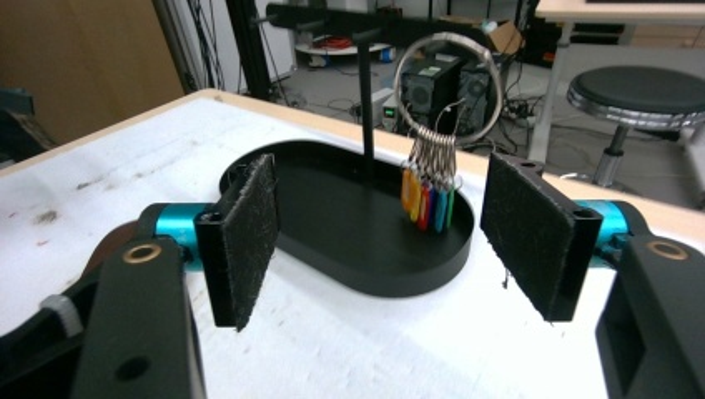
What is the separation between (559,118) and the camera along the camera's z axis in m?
1.865

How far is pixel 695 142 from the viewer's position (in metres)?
1.439

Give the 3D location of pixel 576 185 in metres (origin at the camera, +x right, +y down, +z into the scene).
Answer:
(0.263, -0.016, 0.421)

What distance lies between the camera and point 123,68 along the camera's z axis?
1.740m

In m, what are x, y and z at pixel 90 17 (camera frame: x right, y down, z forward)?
(-1.146, -0.796, 1.571)

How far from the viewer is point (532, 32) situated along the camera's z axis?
2461 mm

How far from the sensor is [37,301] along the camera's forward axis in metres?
0.332

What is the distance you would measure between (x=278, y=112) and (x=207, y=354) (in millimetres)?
486

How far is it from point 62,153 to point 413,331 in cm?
62.6

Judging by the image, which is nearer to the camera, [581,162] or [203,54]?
[203,54]

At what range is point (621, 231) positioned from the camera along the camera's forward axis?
0.079 metres

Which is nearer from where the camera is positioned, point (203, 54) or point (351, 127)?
point (351, 127)

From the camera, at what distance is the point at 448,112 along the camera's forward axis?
5.494 ft

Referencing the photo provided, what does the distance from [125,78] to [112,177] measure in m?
1.580

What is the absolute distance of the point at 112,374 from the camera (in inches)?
1.78

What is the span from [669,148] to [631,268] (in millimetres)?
2021

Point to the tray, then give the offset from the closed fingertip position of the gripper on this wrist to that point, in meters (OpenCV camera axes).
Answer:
(391, 276), offset (0.022, 0.055, 0.174)

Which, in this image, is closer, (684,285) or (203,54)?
(684,285)
